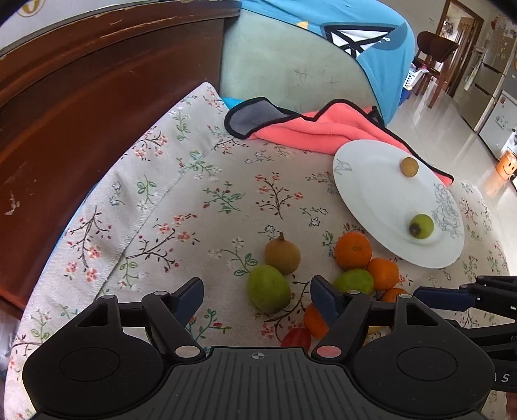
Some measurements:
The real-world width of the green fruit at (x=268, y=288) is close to 2.8 centimeters.
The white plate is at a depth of 25.8 centimeters.
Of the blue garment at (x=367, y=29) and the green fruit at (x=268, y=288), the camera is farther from the blue garment.
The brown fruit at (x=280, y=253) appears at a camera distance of 17.9 centimeters.
